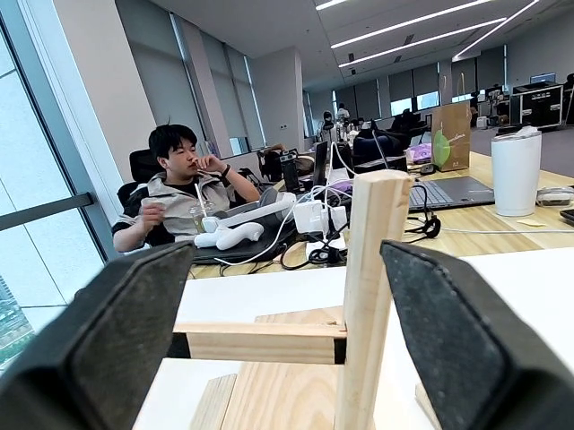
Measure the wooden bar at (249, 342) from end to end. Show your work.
Actual span ≈ 9.4 cm
Edges: (188, 341), (345, 344)
Span in pixels = √((345 − 188)² + (344 − 341)²) = 157 px
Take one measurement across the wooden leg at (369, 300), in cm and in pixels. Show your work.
Actual span ≈ 2.3 cm
Edges: (345, 297), (389, 303)
Span in pixels = √((389 − 345)² + (303 − 297)²) = 44 px
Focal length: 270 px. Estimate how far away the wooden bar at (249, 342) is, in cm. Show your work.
Distance = focal length × actual span ÷ span in pixels = 270 × 9.4 ÷ 157 = 16.2 cm
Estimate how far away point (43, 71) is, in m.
1.408
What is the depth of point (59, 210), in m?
1.506
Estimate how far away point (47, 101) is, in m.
1.451
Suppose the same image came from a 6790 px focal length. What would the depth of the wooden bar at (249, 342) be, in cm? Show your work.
Distance = focal length × actual span ÷ span in pixels = 6790 × 9.4 ÷ 157 = 406.5 cm
